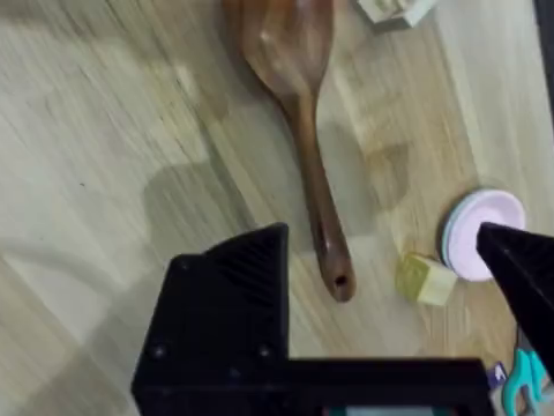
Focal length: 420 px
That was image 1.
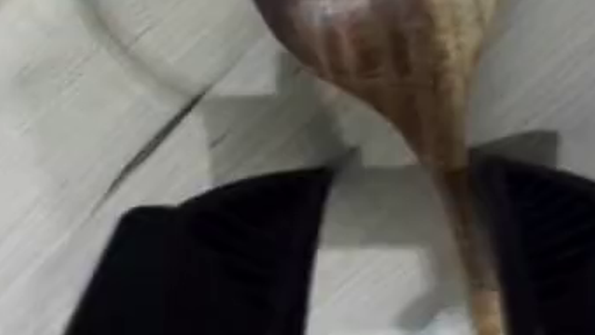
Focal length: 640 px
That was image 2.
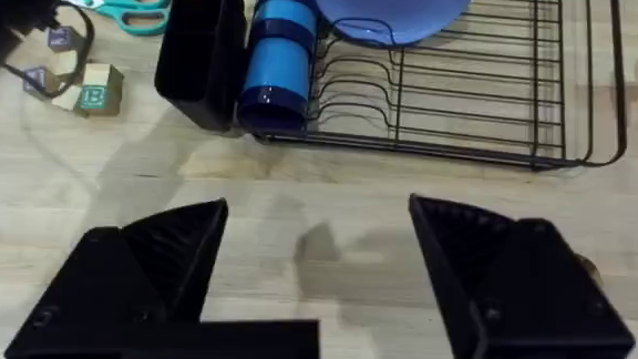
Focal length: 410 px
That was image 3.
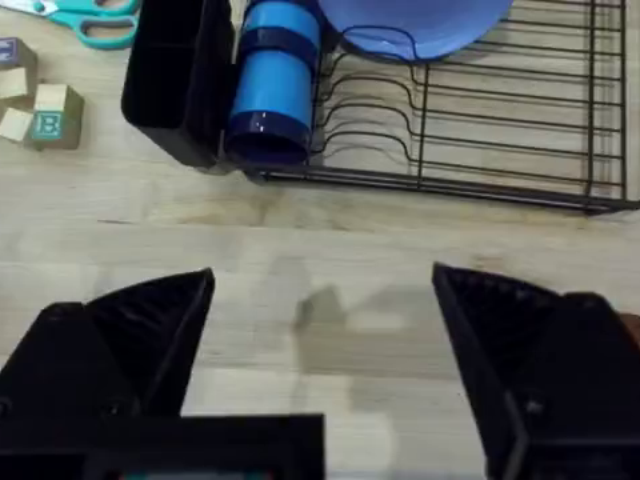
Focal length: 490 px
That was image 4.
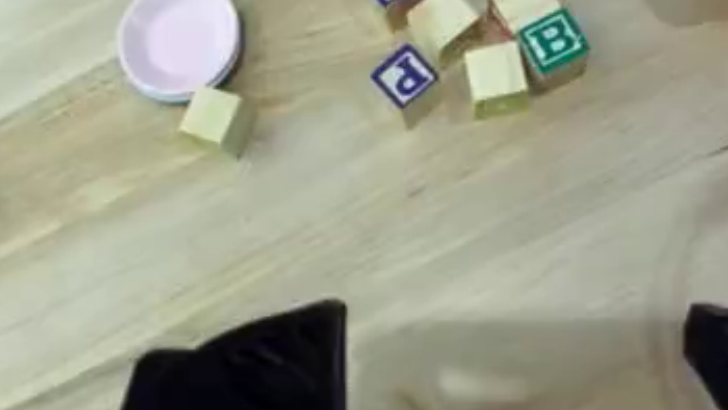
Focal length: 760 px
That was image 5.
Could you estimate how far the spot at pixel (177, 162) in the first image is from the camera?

I'd estimate 26.5 cm.

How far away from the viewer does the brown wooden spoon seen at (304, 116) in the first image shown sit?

Roughly 27.0 cm.

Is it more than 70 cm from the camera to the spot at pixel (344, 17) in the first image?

no

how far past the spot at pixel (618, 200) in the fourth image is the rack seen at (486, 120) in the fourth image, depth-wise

My estimate is 10.8 cm.

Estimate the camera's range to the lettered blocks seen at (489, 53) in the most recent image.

I'd say 42.9 cm.

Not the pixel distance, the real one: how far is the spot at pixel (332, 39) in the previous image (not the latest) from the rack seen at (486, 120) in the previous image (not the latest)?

Around 18.1 cm.

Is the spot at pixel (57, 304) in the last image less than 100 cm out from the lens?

yes

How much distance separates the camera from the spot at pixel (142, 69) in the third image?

It's about 52.6 cm away.

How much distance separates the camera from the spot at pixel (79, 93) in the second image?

That's 20.2 cm.

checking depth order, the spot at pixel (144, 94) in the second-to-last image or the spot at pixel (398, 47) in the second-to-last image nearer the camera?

The spot at pixel (144, 94) in the second-to-last image, it seems.

